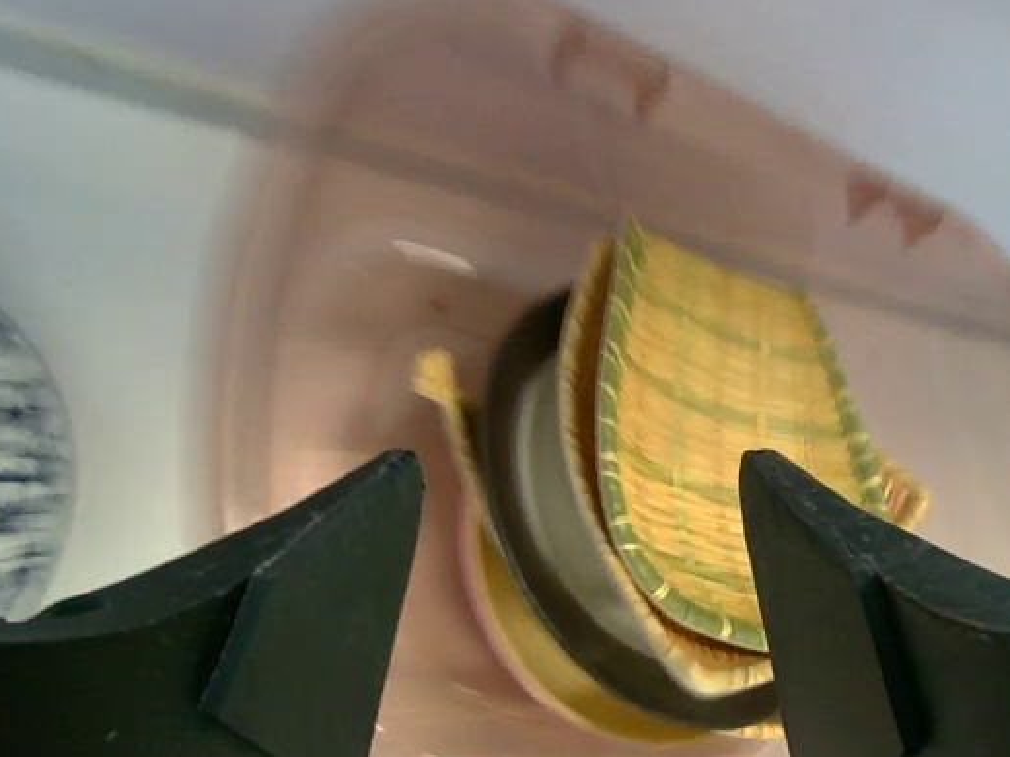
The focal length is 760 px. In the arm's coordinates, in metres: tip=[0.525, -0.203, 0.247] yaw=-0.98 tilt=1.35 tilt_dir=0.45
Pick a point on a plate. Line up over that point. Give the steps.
Plate: pixel (24, 423)
Where the gripper would land: (317, 607)
Gap right in the picture ~ -0.121 m
Gap up in the picture ~ 0.058 m
Picture right, in the arm's axes = (cos(yaw), sin(yaw)) = (cos(-0.98), sin(-0.98)) = (0.557, -0.830)
Picture up, in the arm's axes = (-sin(yaw), cos(yaw)) = (0.830, 0.557)
Move = gap right * picture right + gap up * picture up = -0.121 * (0.557, -0.830) + 0.058 * (0.830, 0.557) = (-0.019, 0.133) m
Goal = tip + move = (0.525, -0.203) + (-0.019, 0.133) = (0.506, -0.070) m
Length of the move = sqrt((-0.019)**2 + 0.133**2) = 0.134 m
Already lined up (within 0.02 m)? 0.134 >= 0.02, so no
